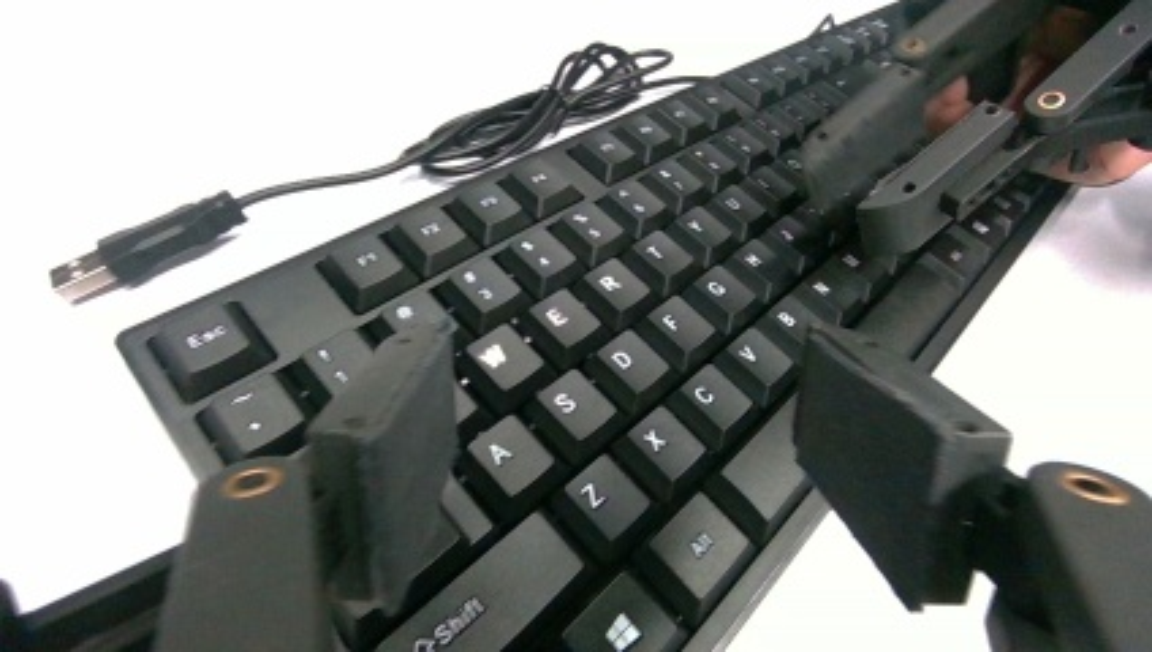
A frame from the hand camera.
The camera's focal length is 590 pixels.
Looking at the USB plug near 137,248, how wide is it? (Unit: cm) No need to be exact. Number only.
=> 1
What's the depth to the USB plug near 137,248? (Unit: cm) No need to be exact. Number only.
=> 15
